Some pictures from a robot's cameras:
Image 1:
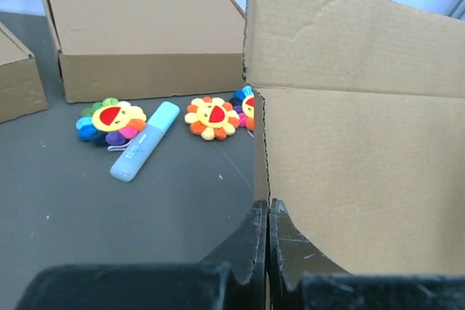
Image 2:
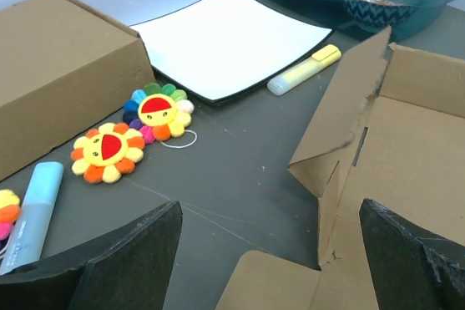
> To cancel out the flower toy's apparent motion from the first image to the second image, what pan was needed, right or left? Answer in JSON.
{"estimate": "left"}
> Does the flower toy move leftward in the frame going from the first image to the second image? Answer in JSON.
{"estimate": "yes"}
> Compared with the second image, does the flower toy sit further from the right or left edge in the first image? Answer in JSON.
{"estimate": "left"}
